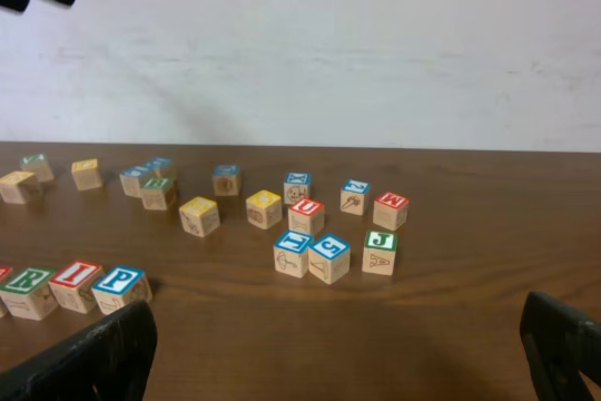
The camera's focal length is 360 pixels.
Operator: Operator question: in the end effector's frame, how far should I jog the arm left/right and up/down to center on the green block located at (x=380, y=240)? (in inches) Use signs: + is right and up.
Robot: [1.8, -4.4]
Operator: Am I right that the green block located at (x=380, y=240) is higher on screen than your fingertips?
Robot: Yes.
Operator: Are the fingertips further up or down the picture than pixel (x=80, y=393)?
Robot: Up.
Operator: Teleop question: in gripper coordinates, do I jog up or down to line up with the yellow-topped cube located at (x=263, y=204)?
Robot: down
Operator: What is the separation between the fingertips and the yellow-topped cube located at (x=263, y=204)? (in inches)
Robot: 12.6
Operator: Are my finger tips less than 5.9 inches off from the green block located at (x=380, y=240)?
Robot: No.
